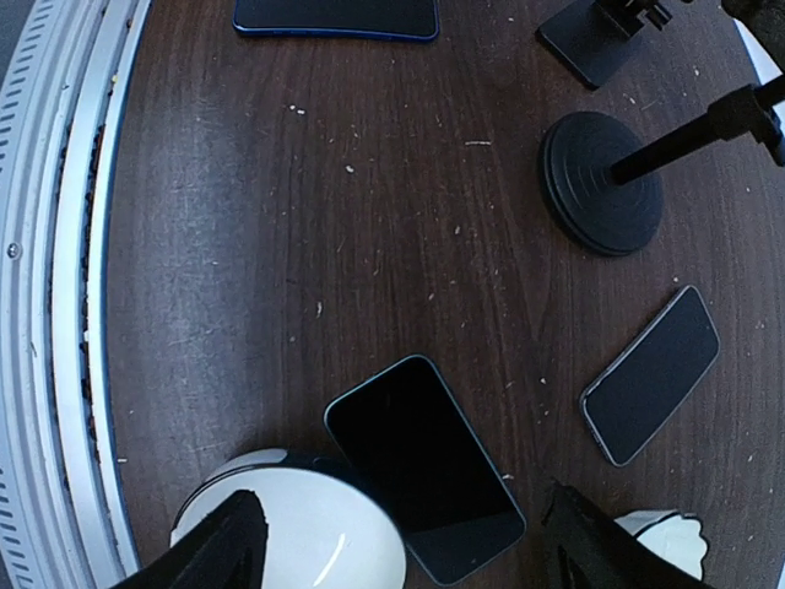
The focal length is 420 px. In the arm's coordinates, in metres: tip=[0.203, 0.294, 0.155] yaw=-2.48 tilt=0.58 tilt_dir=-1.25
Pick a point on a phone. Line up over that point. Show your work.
Phone: pixel (399, 426)
Spot straight below the gripper: (352, 422)
Gap right in the picture ≈ 0.027 m
Gap up in the picture ≈ -0.003 m
Picture right, in the arm's axes = (cos(yaw), sin(yaw)) = (cos(-2.48), sin(-2.48)) = (-0.789, -0.614)
Picture up, in the arm's axes = (-sin(yaw), cos(yaw)) = (0.614, -0.789)
Move = gap right × picture right + gap up × picture up = 0.027 × (-0.789, -0.614) + (-0.003) × (0.614, -0.789) = (-0.023, -0.014) m
New position = tip + move = (0.203, 0.294) + (-0.023, -0.014) = (0.180, 0.280) m
Distance to move = √((-0.023)² + (-0.014)²) = 0.027 m
Lined up already (within 0.02 m)? 0.027 ≥ 0.02, so no
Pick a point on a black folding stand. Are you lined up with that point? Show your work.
Black folding stand: pixel (601, 187)
Spot straight below the gripper: (352, 422)
Gap right in the picture ≈ 0.169 m
Gap up in the picture ≈ 0.145 m
Picture right, in the arm's axes = (cos(yaw), sin(yaw)) = (cos(-2.48), sin(-2.48)) = (-0.789, -0.614)
Picture up, in the arm's axes = (-sin(yaw), cos(yaw)) = (0.614, -0.789)
Move = gap right × picture right + gap up × picture up = 0.169 × (-0.789, -0.614) + 0.145 × (0.614, -0.789) = (-0.044, -0.218) m
New position = tip + move = (0.203, 0.294) + (-0.044, -0.218) = (0.159, 0.076) m
Distance to move = √((-0.044)² + (-0.218)²) = 0.222 m
Lined up (within 0.02 m)? 0.222 ≥ 0.02, so no
